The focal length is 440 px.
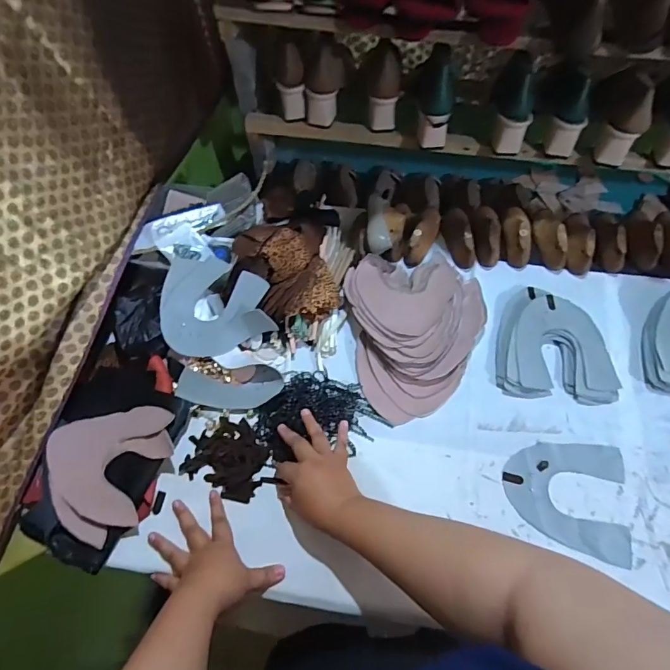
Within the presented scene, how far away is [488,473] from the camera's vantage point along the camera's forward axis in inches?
24.70

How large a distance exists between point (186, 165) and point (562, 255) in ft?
2.849

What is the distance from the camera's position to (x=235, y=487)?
61.8 cm

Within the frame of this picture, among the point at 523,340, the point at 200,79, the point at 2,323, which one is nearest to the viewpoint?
the point at 2,323

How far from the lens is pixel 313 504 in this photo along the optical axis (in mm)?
533

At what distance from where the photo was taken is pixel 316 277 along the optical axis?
2.414 feet

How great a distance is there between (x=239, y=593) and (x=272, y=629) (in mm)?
847

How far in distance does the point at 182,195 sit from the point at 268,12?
0.349 meters

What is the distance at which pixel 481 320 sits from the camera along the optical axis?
70.8cm

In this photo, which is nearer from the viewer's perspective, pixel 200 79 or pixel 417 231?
pixel 417 231

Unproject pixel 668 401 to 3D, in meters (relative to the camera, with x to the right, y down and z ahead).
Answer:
(0.507, 0.101, 0.667)

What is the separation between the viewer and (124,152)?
0.751 meters

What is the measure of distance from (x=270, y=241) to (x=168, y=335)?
0.232m

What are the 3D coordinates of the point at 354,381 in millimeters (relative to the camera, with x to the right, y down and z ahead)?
(31, 75, 704)

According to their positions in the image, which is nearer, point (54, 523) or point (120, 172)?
point (54, 523)

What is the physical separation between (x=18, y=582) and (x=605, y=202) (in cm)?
142.8

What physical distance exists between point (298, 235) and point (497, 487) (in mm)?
506

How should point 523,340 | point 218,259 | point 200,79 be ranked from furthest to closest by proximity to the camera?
point 200,79 > point 218,259 > point 523,340

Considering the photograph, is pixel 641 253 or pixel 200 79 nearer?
pixel 641 253

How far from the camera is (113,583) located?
36.98 inches

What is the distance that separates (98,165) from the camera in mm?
701

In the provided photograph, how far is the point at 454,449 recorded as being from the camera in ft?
2.118

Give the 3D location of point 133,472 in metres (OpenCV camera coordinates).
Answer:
(-0.288, 0.196, 0.627)
